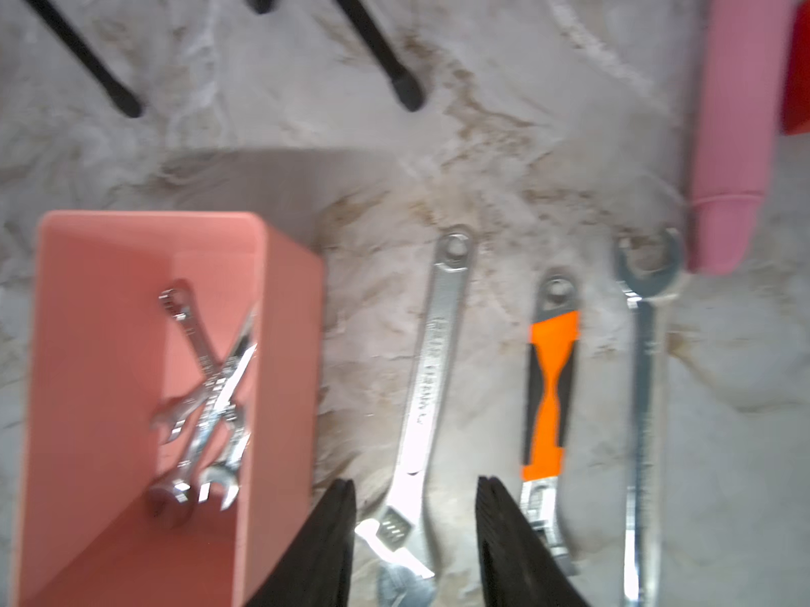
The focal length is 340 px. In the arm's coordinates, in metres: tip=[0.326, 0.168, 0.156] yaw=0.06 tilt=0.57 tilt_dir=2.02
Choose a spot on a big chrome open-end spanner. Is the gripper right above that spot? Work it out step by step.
Big chrome open-end spanner: pixel (395, 532)
Where the gripper would land: (468, 395)
Gap right in the picture ≈ -0.048 m
Gap up in the picture ≈ -0.085 m
Picture right, in the arm's axes = (cos(yaw), sin(yaw)) = (cos(0.06), sin(0.06)) = (0.998, 0.060)
Picture up, in the arm's axes = (-sin(yaw), cos(yaw)) = (-0.060, 0.998)
Move = gap right * picture right + gap up * picture up = -0.048 * (0.998, 0.060) + (-0.085) * (-0.060, 0.998) = (-0.043, -0.088) m
Goal = tip + move = (0.326, 0.168) + (-0.043, -0.088) = (0.283, 0.080) m
Length of the move = sqrt((-0.043)^2 + (-0.088)^2) = 0.098 m
Lined up (within 0.02 m)? 0.098 >= 0.02, so no
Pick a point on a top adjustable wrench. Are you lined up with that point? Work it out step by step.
Top adjustable wrench: pixel (554, 332)
Where the gripper would land: (468, 395)
Gap right in the picture ≈ 0.054 m
Gap up in the picture ≈ 0.041 m
Picture right, in the arm's axes = (cos(yaw), sin(yaw)) = (cos(0.06), sin(0.06)) = (0.998, 0.060)
Picture up, in the arm's axes = (-sin(yaw), cos(yaw)) = (-0.060, 0.998)
Move = gap right * picture right + gap up * picture up = 0.054 * (0.998, 0.060) + 0.041 * (-0.060, 0.998) = (0.051, 0.044) m
Goal = tip + move = (0.326, 0.168) + (0.051, 0.044) = (0.377, 0.212) m
Length of the move = sqrt(0.051^2 + 0.044^2) = 0.067 m
Lined up (within 0.02 m)? 0.067 >= 0.02, so no
